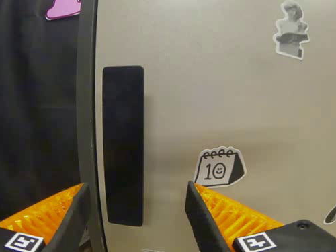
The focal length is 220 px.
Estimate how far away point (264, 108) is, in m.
0.164
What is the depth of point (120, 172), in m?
0.155
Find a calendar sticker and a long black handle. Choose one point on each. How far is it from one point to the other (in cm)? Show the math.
Calendar sticker: pixel (218, 167), depth ≈ 17.3 cm
Long black handle: pixel (123, 144), depth ≈ 15.4 cm
Difference in the image plane ≈ 8.4 cm
Depth difference = 17.3 - 15.4 = 1.9 cm
Total distance = √(difference in the image plane² + depth difference²) = √(8.4² + 1.9²) = 8.6 cm
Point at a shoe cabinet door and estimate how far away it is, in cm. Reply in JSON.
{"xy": [279, 118], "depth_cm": 16.1}
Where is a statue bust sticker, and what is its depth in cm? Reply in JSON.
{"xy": [292, 30], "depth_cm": 15.5}
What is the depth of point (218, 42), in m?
0.170
